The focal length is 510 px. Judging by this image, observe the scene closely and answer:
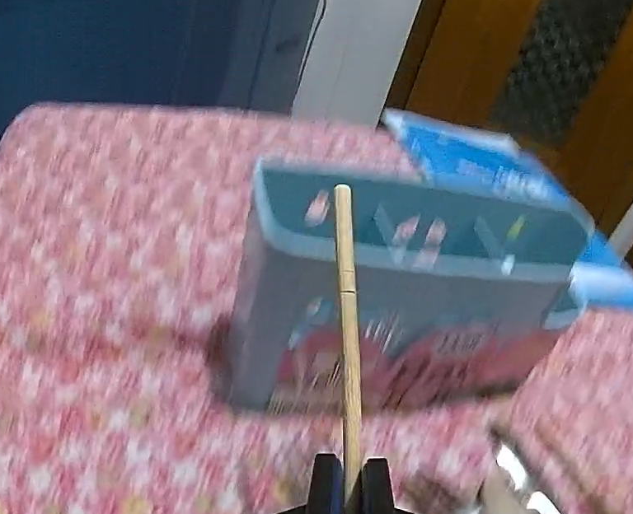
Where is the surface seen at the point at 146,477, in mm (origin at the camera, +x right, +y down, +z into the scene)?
(-78, 95, 201)

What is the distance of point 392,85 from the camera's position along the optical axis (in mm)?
1489

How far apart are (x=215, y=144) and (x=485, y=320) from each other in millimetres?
293

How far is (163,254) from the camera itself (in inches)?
12.28

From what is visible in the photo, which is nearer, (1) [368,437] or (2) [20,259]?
(1) [368,437]

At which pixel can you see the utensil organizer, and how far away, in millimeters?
(402, 296), 205 millimeters

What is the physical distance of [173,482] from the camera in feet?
0.663

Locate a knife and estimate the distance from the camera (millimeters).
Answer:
(534, 506), 226 millimeters

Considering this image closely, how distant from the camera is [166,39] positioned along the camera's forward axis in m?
0.768

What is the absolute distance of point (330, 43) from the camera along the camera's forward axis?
1.461 metres

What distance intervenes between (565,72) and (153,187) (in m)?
1.285

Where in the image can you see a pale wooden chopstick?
(346,321)

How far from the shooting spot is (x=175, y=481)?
0.666 feet

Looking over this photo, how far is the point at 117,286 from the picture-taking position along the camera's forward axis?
284mm

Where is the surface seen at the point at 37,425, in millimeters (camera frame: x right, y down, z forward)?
(-135, 74, 206)

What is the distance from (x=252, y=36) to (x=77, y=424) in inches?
41.07

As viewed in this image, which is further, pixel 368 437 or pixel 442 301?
pixel 368 437

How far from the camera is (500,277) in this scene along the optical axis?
0.683 ft

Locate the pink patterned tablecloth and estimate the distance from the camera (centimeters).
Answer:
(72, 306), 26.3 centimeters

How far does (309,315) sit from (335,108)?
146.4 centimetres

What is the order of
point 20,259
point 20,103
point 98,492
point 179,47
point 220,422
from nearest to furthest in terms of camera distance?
point 98,492
point 220,422
point 20,259
point 20,103
point 179,47
